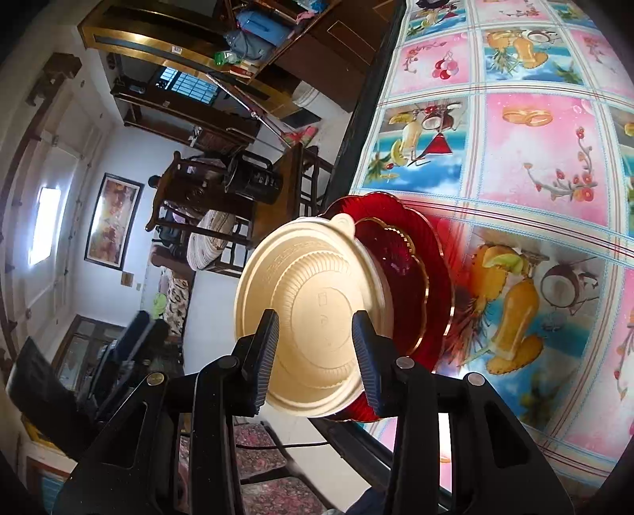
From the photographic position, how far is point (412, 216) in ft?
0.552

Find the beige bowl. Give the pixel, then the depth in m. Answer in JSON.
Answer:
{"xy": [313, 317], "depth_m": 0.197}

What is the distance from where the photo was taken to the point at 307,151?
1051 mm

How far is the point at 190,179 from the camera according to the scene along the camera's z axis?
1089 millimetres

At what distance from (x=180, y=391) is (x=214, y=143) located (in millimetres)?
4157

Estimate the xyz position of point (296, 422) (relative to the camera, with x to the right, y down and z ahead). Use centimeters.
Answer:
(-10.7, 97.7, 123.2)

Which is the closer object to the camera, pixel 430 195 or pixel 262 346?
pixel 262 346

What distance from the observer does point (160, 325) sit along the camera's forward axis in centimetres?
16.3

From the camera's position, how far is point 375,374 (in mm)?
74

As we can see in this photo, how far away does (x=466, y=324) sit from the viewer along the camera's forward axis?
0.154 meters

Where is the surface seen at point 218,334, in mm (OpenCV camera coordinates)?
(-1033, 818, 2419)

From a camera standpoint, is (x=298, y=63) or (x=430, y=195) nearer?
(x=430, y=195)

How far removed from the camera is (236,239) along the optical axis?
1121 mm

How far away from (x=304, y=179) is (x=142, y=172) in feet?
14.100

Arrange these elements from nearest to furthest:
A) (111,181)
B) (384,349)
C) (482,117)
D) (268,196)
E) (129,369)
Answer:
(384,349) < (129,369) < (482,117) < (268,196) < (111,181)

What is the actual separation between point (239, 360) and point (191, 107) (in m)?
3.802

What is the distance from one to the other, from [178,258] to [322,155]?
3.272 meters

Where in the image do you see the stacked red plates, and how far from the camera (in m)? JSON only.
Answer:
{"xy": [420, 273], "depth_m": 0.169}

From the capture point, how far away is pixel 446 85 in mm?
199
